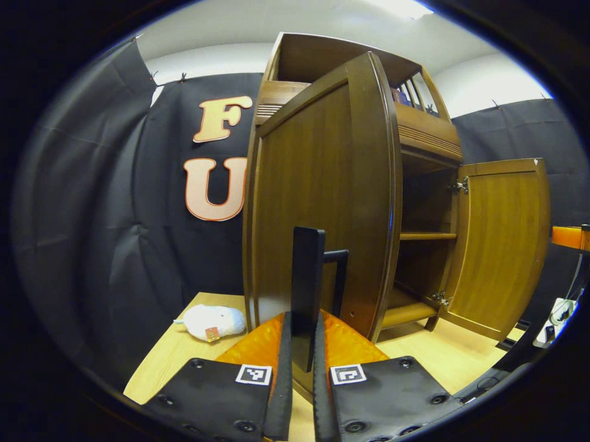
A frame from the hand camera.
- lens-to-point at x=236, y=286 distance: 88.3 cm.
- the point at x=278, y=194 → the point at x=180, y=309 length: 99.9 cm.
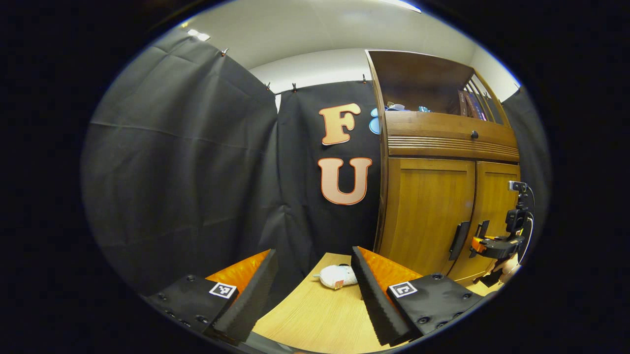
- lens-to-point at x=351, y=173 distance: 92.8 cm.
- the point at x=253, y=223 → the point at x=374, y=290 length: 86.3 cm.
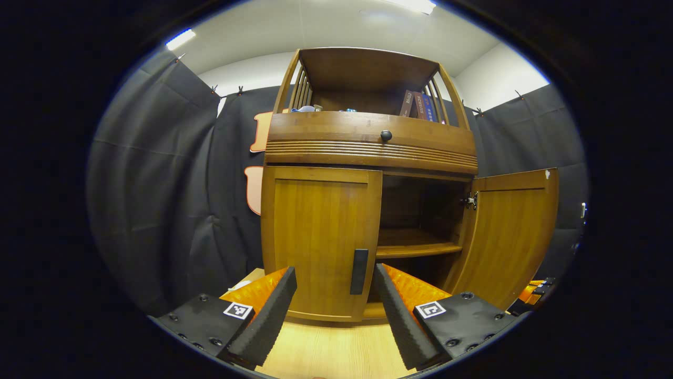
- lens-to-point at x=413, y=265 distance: 68.3 cm.
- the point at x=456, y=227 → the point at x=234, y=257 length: 121.2 cm.
